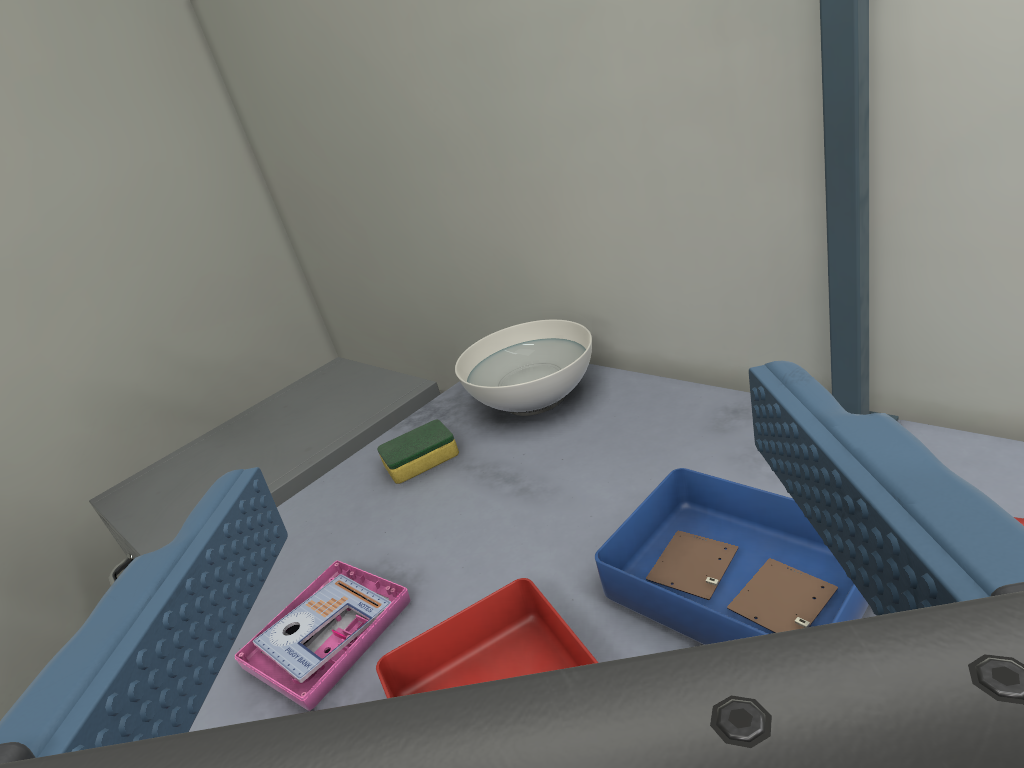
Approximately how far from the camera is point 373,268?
1.39 metres

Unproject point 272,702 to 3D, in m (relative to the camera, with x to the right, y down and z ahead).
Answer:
(-0.219, 0.292, 0.608)

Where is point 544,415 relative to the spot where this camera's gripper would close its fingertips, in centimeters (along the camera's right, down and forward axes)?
(4.7, 2.8, 78.0)

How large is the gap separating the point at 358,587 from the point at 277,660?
104mm

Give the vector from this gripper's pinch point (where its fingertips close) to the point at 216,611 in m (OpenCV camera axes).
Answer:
(-0.054, 0.026, -0.027)

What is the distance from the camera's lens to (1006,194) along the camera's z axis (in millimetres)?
594

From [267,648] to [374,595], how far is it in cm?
11.0

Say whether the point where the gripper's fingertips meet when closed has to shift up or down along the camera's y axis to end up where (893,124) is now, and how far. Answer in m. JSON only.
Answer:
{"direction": "up", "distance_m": 0.261}

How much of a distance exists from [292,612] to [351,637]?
0.09 m

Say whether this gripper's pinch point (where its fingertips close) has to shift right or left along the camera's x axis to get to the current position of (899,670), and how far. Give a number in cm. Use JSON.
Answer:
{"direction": "right", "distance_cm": 3.3}

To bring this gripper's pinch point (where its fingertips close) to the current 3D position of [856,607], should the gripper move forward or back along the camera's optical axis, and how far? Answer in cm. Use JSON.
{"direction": "forward", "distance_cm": 35.9}

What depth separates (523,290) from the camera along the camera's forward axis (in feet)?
3.61

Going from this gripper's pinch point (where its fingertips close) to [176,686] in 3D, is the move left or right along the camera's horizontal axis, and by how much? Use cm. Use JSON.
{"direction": "left", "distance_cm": 5.4}

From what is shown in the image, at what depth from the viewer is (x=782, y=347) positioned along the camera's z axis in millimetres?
825

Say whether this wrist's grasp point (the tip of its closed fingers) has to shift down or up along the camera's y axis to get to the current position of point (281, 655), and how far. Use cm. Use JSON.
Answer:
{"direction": "down", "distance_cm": 24.0}

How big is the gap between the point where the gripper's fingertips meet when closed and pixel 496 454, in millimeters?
728

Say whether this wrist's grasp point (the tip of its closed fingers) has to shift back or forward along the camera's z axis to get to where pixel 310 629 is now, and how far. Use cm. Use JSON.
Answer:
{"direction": "forward", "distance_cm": 49.8}

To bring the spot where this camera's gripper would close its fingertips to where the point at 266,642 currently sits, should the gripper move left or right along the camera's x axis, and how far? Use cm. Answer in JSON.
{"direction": "left", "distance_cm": 23.8}

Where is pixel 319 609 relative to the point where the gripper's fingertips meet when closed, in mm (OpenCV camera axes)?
(-194, 213, 523)

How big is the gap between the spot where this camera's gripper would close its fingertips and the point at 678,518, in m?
0.57
